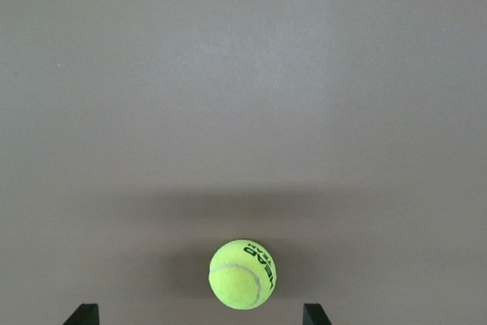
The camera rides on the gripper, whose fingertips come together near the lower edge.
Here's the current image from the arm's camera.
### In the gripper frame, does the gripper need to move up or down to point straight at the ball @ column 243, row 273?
down

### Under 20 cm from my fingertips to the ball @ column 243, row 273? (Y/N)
Y

